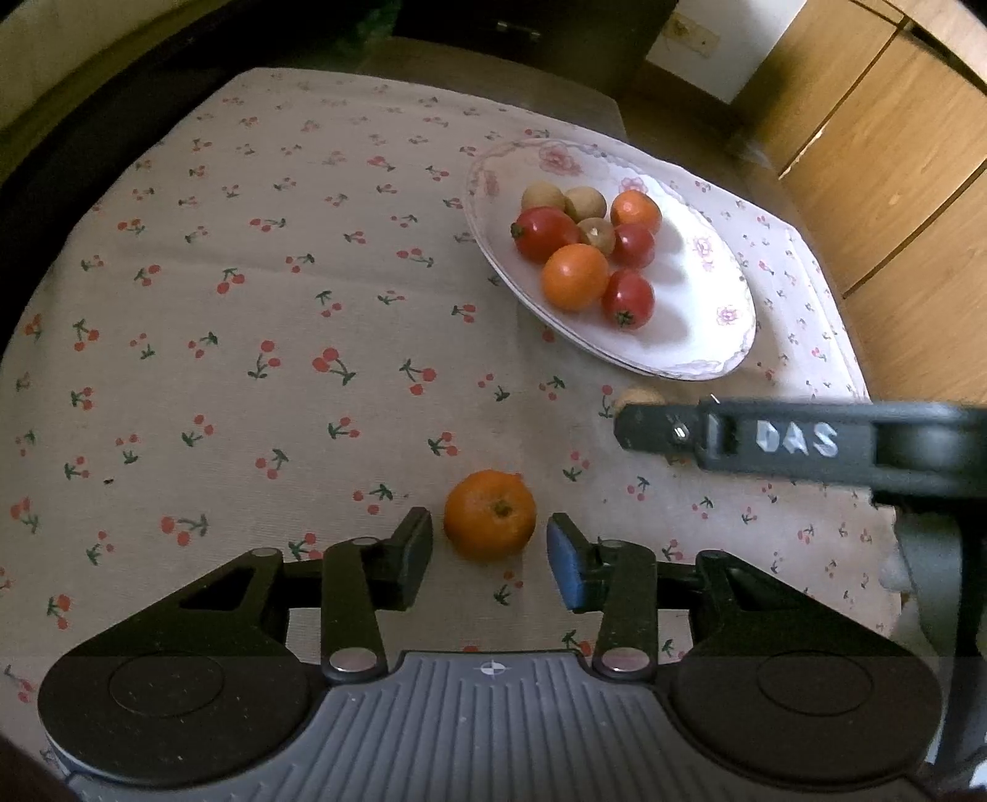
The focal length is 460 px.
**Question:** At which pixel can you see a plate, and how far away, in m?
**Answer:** column 710, row 346, 0.237 m

